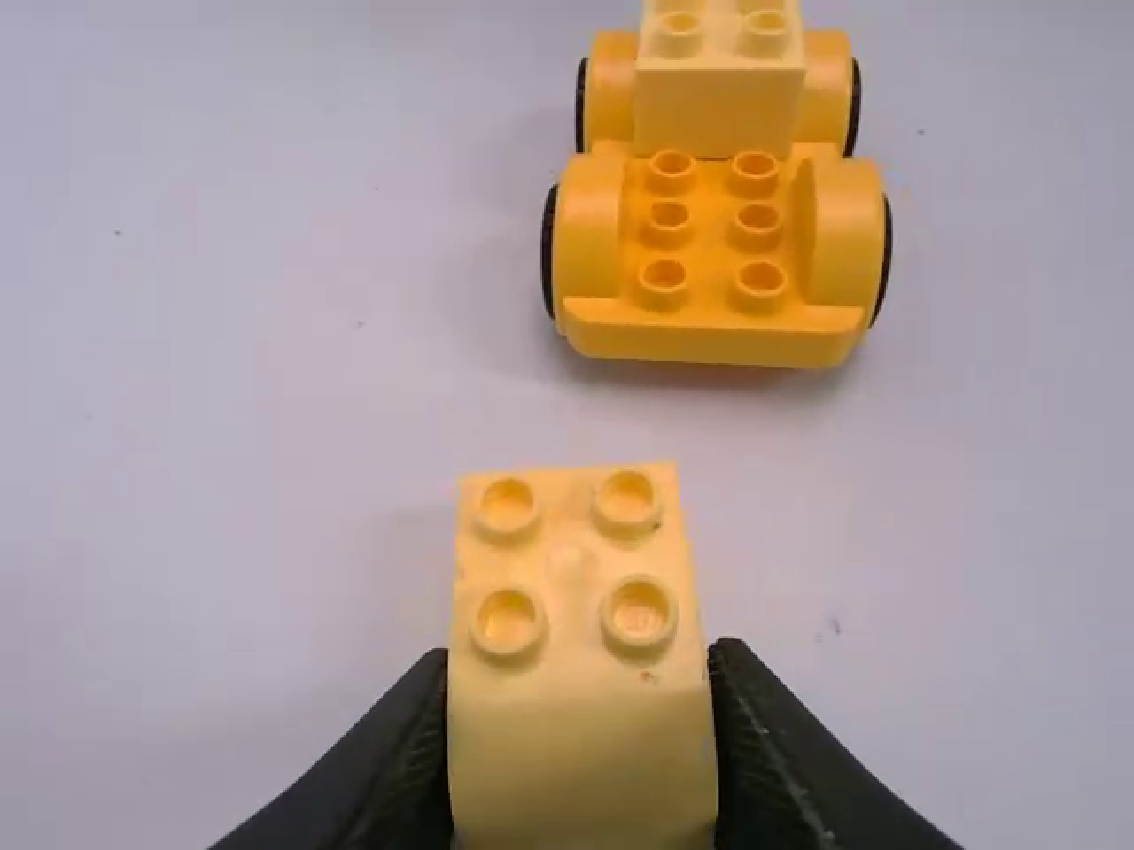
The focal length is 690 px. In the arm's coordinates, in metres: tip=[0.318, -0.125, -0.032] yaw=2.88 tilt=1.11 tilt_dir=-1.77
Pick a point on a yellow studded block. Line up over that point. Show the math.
Yellow studded block: pixel (580, 707)
Going straight down, the gripper lands at: (585, 682)
Gap right in the picture: about 0.001 m
Gap up in the picture: about -0.006 m
Picture right, in the arm's axes = (cos(yaw), sin(yaw)) = (cos(2.88), sin(2.88)) = (-0.966, 0.259)
Picture up, in the arm's axes = (-sin(yaw), cos(yaw)) = (-0.259, -0.966)
Move = gap right * picture right + gap up * picture up = 0.001 * (-0.966, 0.259) + (-0.006) * (-0.259, -0.966) = (0.001, 0.006) m
Goal = tip + move = (0.318, -0.125) + (0.001, 0.006) = (0.319, -0.119) m
Distance to move = sqrt(0.001^2 + 0.006^2) = 0.006 m
Lined up to begin with (within 0.02 m)? 0.006 < 0.02, so yes
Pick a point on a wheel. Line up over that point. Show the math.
Wheel: pixel (553, 193)
Going straight down, the gripper lands at: (585, 682)
Gap right in the picture: about -0.002 m
Gap up in the picture: about 0.082 m
Picture right, in the arm's axes = (cos(yaw), sin(yaw)) = (cos(2.88), sin(2.88)) = (-0.966, 0.259)
Picture up, in the arm's axes = (-sin(yaw), cos(yaw)) = (-0.259, -0.966)
Move = gap right * picture right + gap up * picture up = -0.002 * (-0.966, 0.259) + 0.082 * (-0.259, -0.966) = (-0.019, -0.080) m
Goal = tip + move = (0.318, -0.125) + (-0.019, -0.080) = (0.299, -0.205) m
Distance to move = sqrt((-0.019)^2 + (-0.080)^2) = 0.082 m
Lined up to begin with (within 0.02 m)? 0.082 >= 0.02, so no
